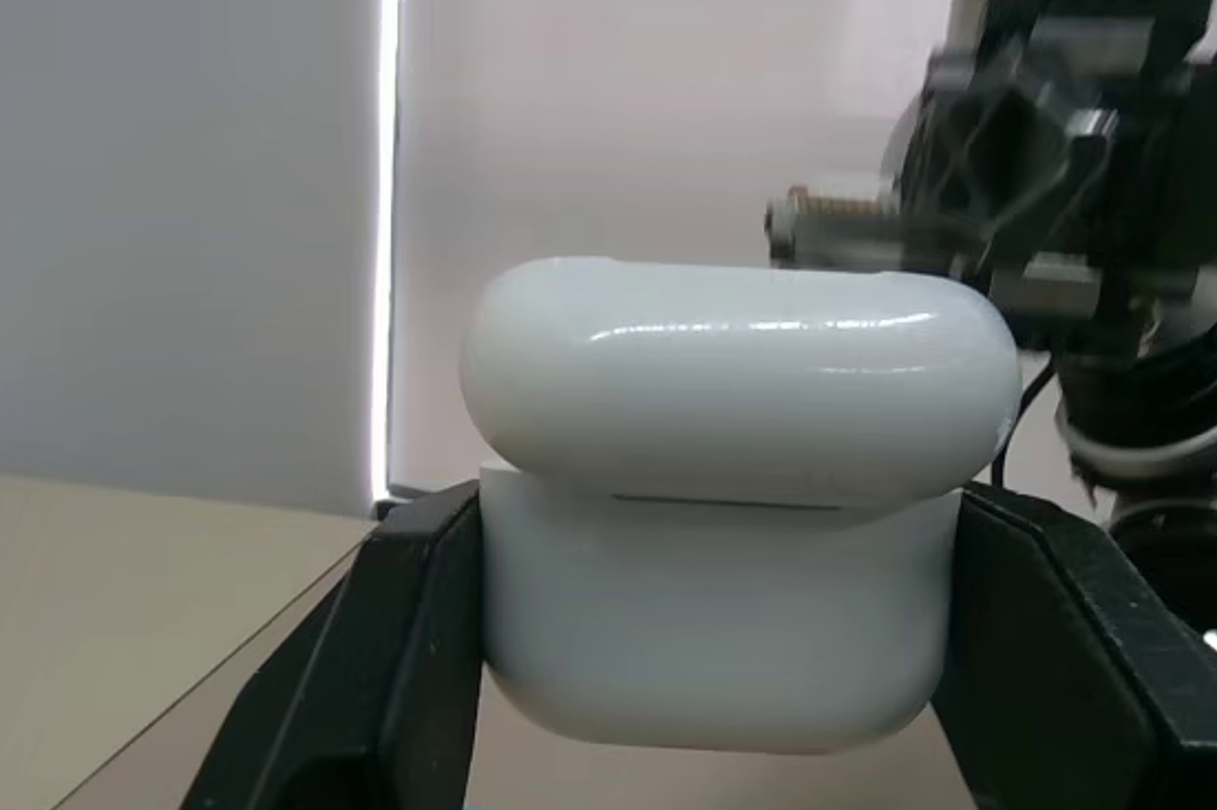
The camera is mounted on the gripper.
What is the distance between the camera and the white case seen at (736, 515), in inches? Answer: 3.4 inches
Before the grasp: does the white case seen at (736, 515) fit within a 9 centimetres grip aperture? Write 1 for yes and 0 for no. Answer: 1
